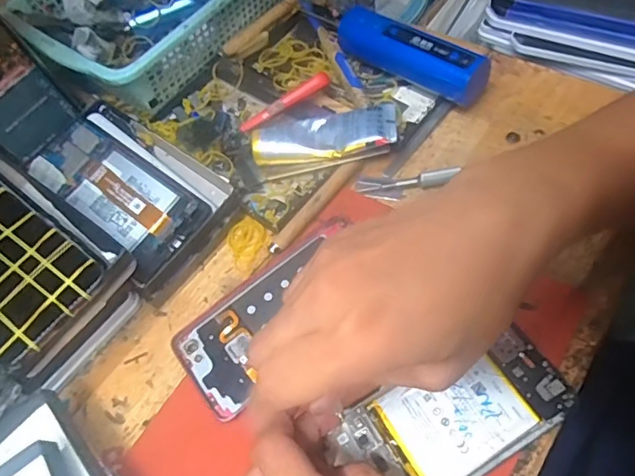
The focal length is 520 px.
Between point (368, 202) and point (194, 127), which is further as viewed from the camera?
point (194, 127)

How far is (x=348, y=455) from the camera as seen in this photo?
1.000 ft

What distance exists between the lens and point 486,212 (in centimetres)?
22.0

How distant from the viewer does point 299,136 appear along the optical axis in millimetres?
410

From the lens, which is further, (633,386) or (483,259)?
(633,386)

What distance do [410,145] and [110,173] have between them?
9.44 inches

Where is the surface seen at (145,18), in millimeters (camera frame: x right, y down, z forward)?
(-160, -204, 482)

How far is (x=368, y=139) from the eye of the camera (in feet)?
1.279

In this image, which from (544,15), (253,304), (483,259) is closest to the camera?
(483,259)

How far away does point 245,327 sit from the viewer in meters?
0.360

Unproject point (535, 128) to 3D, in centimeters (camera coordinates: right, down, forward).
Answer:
(17.4, -8.8, 41.3)

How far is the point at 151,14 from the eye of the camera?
48.0 cm

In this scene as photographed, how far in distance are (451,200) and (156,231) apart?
0.760ft

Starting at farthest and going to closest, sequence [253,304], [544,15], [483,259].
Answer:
[544,15] → [253,304] → [483,259]

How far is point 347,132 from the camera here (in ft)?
1.308

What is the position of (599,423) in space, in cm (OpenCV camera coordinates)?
(24.5, 16.2, 45.1)

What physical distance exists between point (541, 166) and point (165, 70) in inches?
12.99

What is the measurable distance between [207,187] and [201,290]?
82mm

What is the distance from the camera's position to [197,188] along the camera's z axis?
16.07 inches

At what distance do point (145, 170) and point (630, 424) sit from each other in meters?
0.442

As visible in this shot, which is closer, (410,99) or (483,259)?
(483,259)

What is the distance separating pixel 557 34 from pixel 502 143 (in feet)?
0.380

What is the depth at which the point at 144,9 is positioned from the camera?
48.3cm
